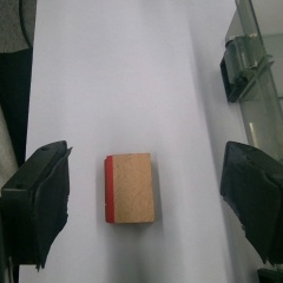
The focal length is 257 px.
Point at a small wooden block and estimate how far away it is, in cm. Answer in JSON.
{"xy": [129, 188], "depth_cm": 13.1}
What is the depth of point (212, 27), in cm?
17.6
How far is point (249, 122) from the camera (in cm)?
14.4
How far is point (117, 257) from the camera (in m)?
0.137
